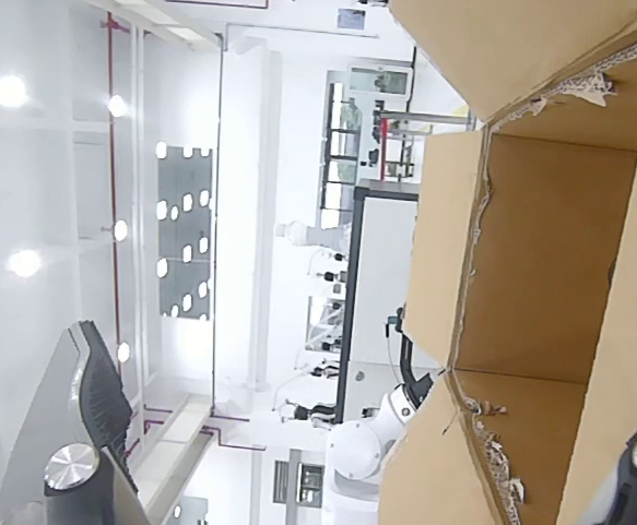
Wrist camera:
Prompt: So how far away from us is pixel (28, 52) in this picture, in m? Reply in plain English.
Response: Seen from the camera, pixel (28, 52) lies at a depth of 4.654 m.

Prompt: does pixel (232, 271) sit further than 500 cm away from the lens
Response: Yes

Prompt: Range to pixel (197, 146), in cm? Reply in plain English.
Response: Pixel (197, 146) appears at a camera distance of 612.6 cm.

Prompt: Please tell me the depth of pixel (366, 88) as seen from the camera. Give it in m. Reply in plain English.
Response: The range from the camera to pixel (366, 88) is 5.529 m.

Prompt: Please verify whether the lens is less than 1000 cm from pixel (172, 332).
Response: Yes

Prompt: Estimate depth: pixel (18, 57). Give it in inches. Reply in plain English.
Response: The depth of pixel (18, 57) is 179.5 in.

